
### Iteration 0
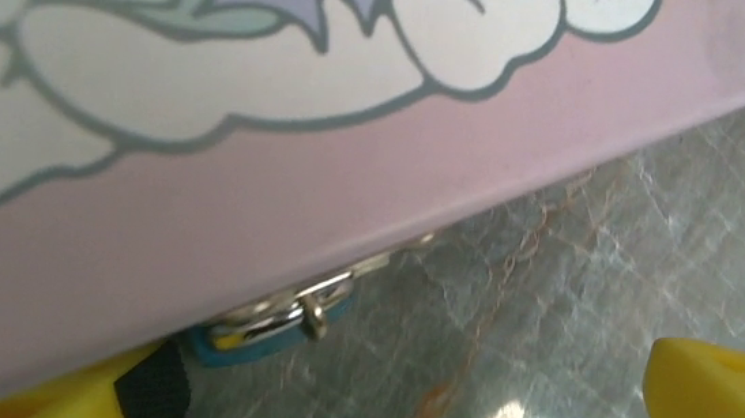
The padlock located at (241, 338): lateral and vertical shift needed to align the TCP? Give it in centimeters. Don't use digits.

left three centimetres; up zero centimetres


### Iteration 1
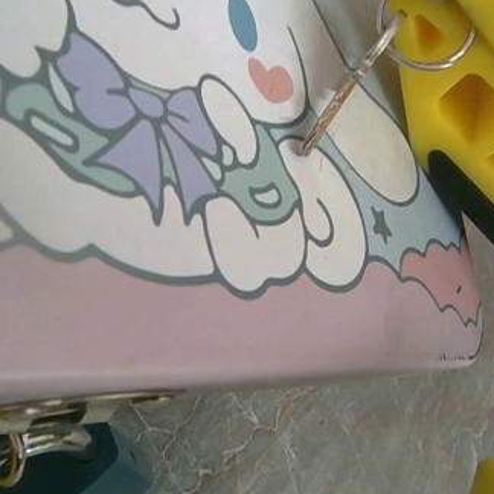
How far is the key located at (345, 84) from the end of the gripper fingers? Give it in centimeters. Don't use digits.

six centimetres

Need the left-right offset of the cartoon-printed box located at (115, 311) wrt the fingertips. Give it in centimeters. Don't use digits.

left one centimetre

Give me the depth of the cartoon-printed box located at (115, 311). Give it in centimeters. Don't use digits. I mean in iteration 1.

five centimetres

